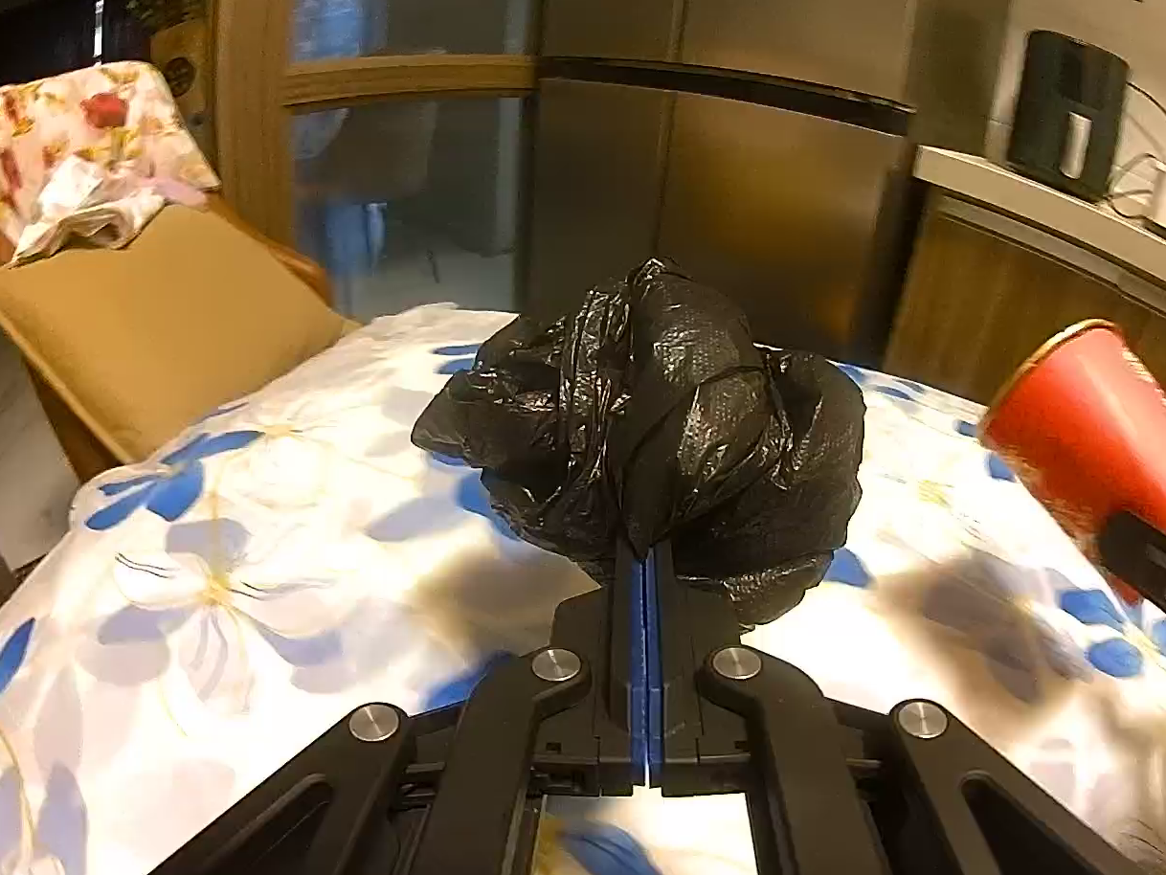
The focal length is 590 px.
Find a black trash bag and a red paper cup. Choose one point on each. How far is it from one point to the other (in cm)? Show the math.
Black trash bag: pixel (639, 419), depth ≈ 12.0 cm
Red paper cup: pixel (1096, 440), depth ≈ 14.0 cm
Difference in the image plane ≈ 13.8 cm
Depth difference = 14.0 − 12.0 = 2.0 cm
Total distance = √(difference in the image plane² + depth difference²) = √(13.8² + 2.0²) = 13.9 cm
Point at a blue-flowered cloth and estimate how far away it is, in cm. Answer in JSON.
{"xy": [293, 566], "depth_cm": 19.0}
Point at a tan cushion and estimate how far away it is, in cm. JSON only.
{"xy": [149, 333], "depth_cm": 43.1}
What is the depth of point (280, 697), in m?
0.143
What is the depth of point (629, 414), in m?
0.123
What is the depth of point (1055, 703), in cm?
17.4
